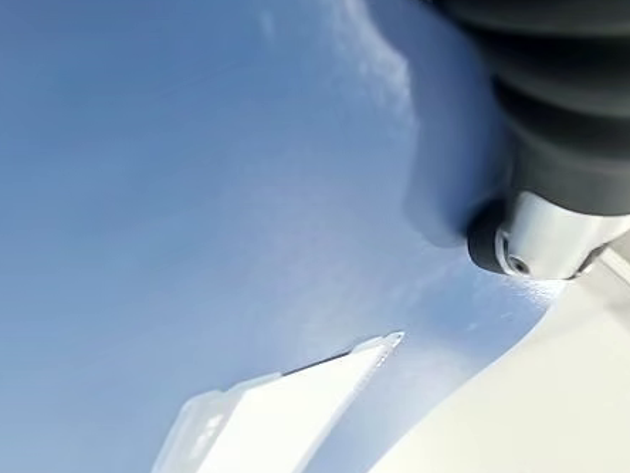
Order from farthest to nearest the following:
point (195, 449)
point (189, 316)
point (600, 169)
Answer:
point (195, 449) → point (189, 316) → point (600, 169)

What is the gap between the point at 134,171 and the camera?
67mm

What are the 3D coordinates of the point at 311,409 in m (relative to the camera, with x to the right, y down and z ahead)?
(-0.001, 0.058, 0.152)

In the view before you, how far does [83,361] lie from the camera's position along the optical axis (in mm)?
92

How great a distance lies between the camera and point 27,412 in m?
0.094

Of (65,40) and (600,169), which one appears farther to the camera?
(600,169)

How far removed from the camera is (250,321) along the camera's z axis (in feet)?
0.354

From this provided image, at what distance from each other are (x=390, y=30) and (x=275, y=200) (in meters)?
0.035

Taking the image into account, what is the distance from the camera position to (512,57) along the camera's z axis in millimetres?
69

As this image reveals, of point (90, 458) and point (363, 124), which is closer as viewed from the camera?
point (363, 124)

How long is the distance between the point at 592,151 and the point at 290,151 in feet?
0.172

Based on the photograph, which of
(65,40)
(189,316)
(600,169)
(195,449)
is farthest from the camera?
(195,449)

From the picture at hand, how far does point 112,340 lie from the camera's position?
9.2cm

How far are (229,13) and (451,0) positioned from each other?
1.37 inches

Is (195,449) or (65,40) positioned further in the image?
(195,449)

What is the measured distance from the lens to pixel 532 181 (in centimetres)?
8.9

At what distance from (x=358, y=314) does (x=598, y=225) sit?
0.064m

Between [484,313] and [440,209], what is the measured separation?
0.231ft

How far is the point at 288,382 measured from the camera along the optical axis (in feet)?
0.441

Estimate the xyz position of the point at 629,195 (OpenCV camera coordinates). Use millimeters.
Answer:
(59, -8, 81)

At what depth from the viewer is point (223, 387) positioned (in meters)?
0.123

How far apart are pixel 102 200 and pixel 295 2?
41mm

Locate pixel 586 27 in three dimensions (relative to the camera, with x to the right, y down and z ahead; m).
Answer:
(0.038, -0.030, 0.061)
